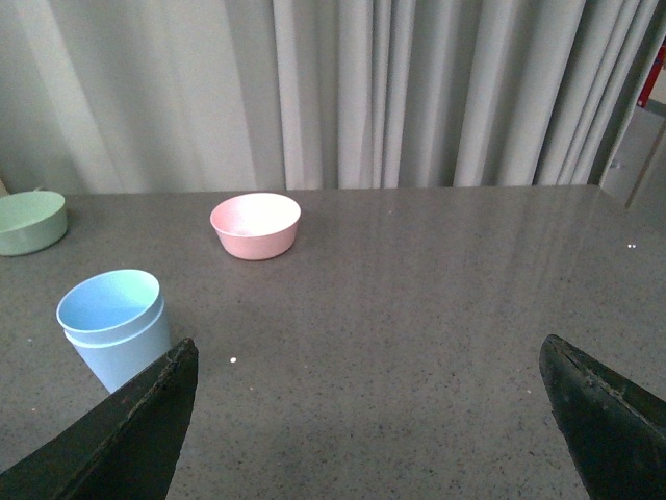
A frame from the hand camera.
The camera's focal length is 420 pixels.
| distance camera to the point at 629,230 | 60.7 centimeters |
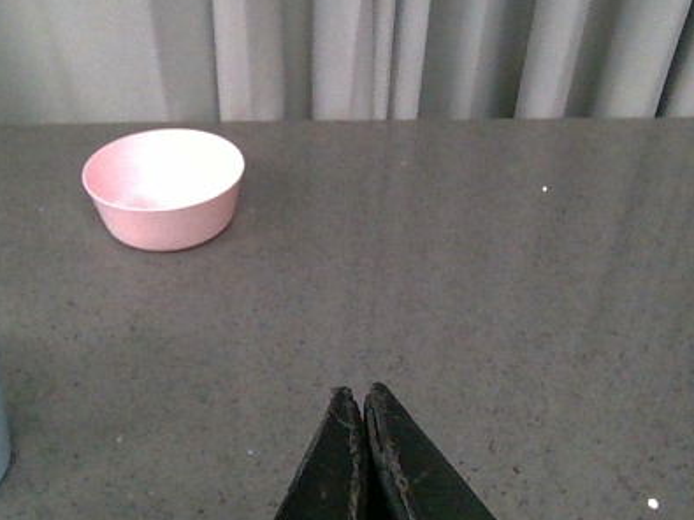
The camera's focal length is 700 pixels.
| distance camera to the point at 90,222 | 53.3 centimeters |
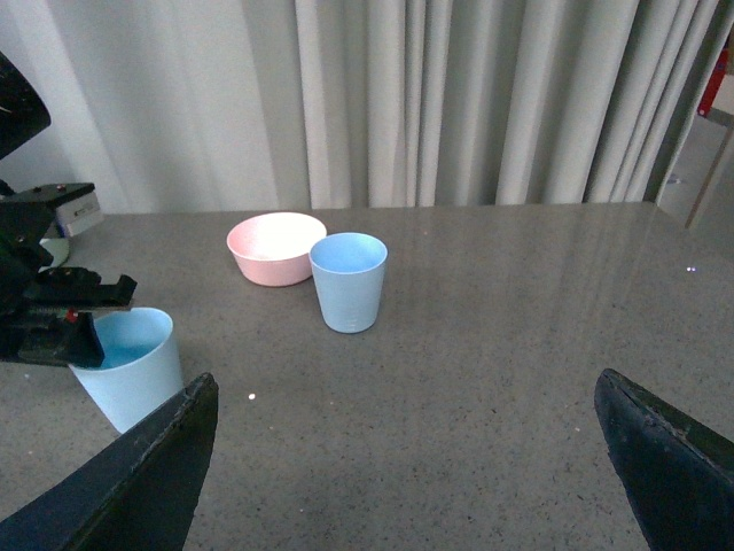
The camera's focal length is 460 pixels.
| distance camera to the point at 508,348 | 45.1 centimeters |
